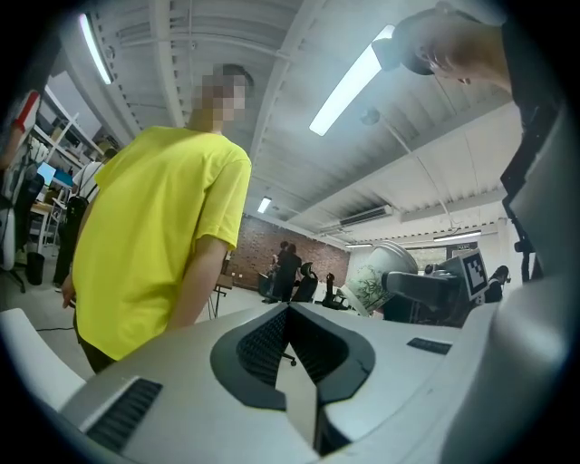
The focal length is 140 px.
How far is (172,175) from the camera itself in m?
0.270

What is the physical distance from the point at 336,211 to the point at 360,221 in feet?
2.537

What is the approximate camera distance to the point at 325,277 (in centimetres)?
534.1

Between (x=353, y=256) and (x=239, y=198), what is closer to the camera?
(x=239, y=198)

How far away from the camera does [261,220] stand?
15.569 feet

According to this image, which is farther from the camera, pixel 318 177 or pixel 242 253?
pixel 242 253

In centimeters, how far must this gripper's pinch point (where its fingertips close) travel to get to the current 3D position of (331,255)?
584.7

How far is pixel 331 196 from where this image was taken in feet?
9.062

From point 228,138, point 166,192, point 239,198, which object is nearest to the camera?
point 166,192

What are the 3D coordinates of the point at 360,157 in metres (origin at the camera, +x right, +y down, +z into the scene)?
(1.070, -1.135, 1.801)

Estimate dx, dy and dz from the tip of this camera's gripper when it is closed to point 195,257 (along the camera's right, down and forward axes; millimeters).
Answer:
(-252, 14, 203)

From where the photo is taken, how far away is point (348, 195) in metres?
2.872

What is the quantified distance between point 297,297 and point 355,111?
220.0 centimetres

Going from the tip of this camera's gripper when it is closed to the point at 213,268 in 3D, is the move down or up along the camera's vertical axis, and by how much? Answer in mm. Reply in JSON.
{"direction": "down", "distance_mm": 41}

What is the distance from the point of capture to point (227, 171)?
1.170ft

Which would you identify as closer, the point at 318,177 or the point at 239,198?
the point at 239,198

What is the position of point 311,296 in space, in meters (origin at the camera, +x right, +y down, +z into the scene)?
(0.232, 0.695, 1.381)

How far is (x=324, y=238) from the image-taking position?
5603 mm

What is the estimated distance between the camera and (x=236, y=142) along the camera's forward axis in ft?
6.989

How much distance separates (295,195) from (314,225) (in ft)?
6.453

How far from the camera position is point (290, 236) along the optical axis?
5052 millimetres

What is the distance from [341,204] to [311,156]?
64.59 inches

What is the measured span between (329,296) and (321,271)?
7.647ft

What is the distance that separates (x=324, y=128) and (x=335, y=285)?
567.9 centimetres

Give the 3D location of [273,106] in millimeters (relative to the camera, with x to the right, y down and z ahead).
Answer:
(-206, -1581, 1366)

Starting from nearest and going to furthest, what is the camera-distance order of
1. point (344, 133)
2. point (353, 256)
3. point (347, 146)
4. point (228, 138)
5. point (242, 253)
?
1. point (344, 133)
2. point (347, 146)
3. point (228, 138)
4. point (242, 253)
5. point (353, 256)

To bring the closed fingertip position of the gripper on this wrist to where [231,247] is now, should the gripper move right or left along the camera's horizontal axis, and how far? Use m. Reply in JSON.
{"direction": "left", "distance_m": 0.177}
